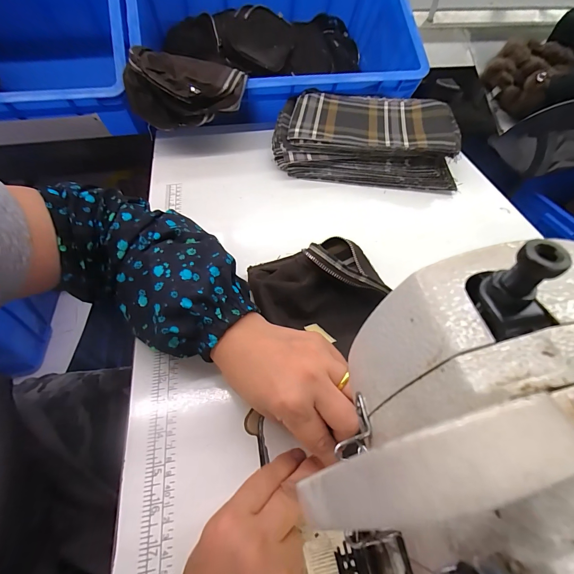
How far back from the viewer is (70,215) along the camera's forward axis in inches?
10.83

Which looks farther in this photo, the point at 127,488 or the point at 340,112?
the point at 340,112

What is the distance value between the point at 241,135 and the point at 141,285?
0.390 m

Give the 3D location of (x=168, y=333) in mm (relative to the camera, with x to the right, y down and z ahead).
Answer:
(-99, 39, 250)

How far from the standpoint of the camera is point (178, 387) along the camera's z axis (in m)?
0.284

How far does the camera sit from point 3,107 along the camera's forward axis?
457 mm

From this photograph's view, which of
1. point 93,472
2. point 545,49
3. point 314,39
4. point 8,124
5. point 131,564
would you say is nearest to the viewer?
point 131,564

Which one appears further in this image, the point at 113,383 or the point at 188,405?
the point at 113,383

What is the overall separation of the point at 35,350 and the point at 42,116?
456mm

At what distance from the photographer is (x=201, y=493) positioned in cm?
23.8

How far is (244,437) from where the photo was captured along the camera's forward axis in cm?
26.3

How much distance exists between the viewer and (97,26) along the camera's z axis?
628 mm

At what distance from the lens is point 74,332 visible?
0.692 meters

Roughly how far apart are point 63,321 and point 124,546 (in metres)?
0.636

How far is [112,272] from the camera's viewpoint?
0.298 meters

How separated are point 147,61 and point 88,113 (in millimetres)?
133

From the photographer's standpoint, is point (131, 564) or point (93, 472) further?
point (93, 472)

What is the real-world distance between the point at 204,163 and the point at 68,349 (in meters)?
0.527

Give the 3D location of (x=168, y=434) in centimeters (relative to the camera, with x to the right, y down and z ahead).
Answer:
(-10.3, 12.9, 26.2)

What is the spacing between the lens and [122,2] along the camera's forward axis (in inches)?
19.90

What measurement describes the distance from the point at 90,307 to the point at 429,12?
119.5 cm

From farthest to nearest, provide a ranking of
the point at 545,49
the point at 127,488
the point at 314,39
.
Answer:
the point at 545,49 → the point at 314,39 → the point at 127,488

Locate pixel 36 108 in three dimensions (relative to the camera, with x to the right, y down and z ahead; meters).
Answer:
(-0.393, -0.280, 0.470)
